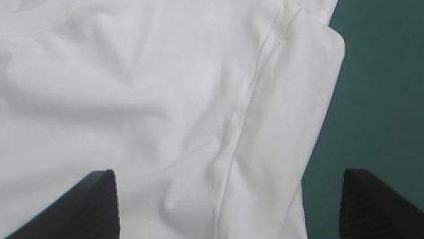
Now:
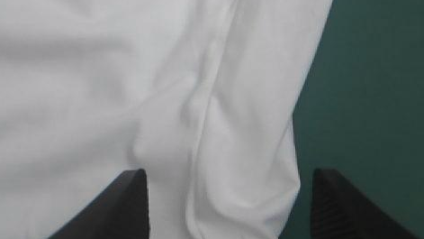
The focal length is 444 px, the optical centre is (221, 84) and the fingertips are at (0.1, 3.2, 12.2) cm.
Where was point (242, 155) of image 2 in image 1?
[258, 213]
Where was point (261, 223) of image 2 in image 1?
out of view
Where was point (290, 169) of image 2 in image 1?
[299, 227]
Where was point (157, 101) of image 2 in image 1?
[186, 162]
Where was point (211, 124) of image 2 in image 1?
[232, 184]
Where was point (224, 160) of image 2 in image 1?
[243, 218]
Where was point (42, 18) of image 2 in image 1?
[91, 86]
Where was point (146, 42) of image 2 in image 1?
[177, 111]
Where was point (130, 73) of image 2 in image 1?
[162, 137]
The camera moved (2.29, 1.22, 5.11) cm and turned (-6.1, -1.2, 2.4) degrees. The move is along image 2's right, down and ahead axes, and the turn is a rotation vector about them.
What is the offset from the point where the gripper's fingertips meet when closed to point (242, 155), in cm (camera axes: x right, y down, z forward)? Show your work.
Same point in image 1: (258, 213)
Lens distortion: small
Corrected for the turn = (258, 213) rotated by (6.1, 1.2, -2.4) degrees = (271, 162)
Parallax in x = 271 − 242 = 29 px
Pixels from centre = 271 − 221 = 50 px
Depth = (focal length × move right − pixels from centre × move ahead) / parallax = (444 × 2.29 − 50 × 5.11) / 29 = (1016.76 − 255.5) / 29 = 761.26 / 29 = 26.3 cm
Right of the camera = (x − centre x) × depth / focal length = (242 − 221) × 26.3 / 444 = 1.2 cm
Down from the camera = (y − centre y) × depth / focal length = (155 − 84) × 26.3 / 444 = 4.2 cm
Offset = (right, down, depth) − fingertips = (1.2, 4.2, 26.3) − (0.1, 3.2, 12.2) = (1.1, 1.0, 14.1) cm
Is that point where the fingertips would close? no
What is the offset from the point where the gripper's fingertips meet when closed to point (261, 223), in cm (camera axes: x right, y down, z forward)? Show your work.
Same point in image 1: out of view, so can't triangulate
Depth ≈ 24.9 cm
Right of the camera = (x − centre x) × depth / focal length = (261 − 221) × 24.9 / 444 = 2.2 cm
Down from the camera = (y − centre y) × depth / focal length = (223 − 84) × 24.9 / 444 = 7.8 cm
Offset = (right, down, depth) − fingertips = (2.2, 7.8, 24.9) − (0.1, 3.2, 12.2) = (2.1, 4.6, 12.7) cm
Is that point where the fingertips would close? no
